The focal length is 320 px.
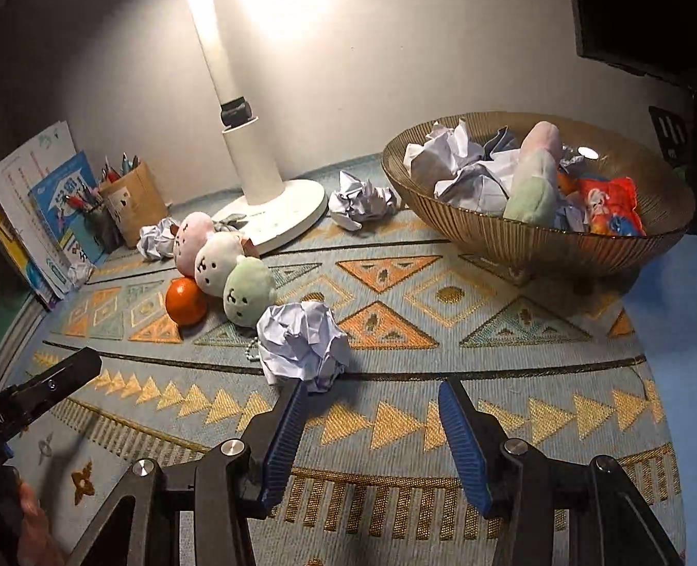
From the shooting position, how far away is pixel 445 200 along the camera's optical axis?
0.742 ft

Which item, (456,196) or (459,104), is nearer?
(456,196)

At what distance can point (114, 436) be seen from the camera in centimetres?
17.4

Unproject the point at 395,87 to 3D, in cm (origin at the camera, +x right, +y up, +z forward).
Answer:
(5.1, 23.0, 31.9)

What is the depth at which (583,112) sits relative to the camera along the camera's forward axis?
266 mm

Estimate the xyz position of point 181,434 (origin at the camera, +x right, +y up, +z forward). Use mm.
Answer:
(-111, -96, 169)

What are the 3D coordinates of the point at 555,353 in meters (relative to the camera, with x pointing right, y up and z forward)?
(0.119, -0.039, 0.152)

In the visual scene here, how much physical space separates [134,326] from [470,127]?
424mm

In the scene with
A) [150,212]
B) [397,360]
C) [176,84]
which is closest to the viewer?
[397,360]

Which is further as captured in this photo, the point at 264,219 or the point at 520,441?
the point at 264,219

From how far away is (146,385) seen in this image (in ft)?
0.685

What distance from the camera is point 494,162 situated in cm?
23.7

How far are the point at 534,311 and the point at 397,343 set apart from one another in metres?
0.092

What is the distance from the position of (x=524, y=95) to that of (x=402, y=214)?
0.716 ft

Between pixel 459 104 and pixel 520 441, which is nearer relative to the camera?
pixel 520 441

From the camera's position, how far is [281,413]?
0.093 metres

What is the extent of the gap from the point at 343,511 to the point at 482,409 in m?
0.086

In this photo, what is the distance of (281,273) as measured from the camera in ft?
0.898

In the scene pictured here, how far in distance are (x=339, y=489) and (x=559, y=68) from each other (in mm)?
445

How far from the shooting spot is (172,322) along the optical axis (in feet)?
0.859

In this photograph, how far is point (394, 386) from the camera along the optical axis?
16.7 cm

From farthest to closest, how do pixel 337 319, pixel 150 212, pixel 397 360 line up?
pixel 150 212
pixel 337 319
pixel 397 360

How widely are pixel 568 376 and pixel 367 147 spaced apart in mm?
342
